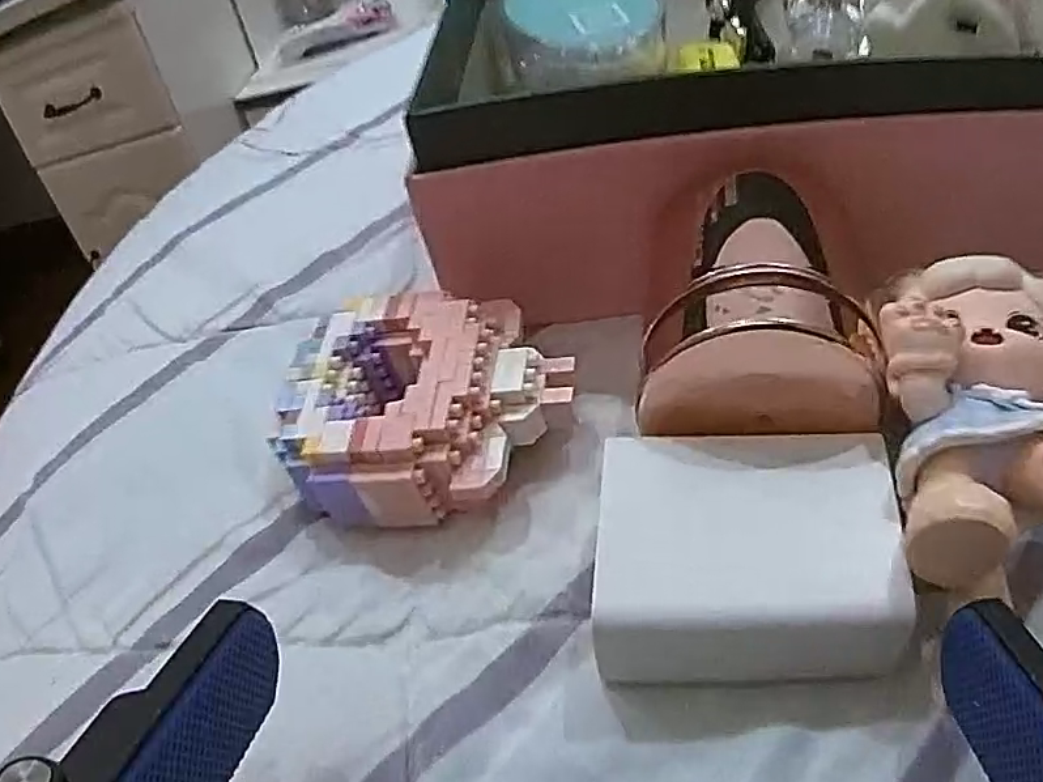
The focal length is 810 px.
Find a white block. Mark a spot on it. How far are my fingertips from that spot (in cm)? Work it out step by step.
Where the fingertips would meet: pixel (600, 584), depth ≈ 13.1 cm
White block: pixel (748, 555), depth ≈ 11.3 cm
Ahead = object depth - fingertip depth = 11.3 - 13.1 = -1.8 cm
Right of the fingertips ≈ 2.1 cm
Down from the fingertips ≈ -0.9 cm
Total distance = sqrt(ahead^2 + right^2 + down^2) = sqrt((-1.8)^2 + 2.1^2 + (-0.9)^2) = 2.9 cm
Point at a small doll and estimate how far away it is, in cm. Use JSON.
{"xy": [1001, 383], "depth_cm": 12.6}
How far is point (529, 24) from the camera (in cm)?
23.7
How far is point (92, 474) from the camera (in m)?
0.174
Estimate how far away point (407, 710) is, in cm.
12.7
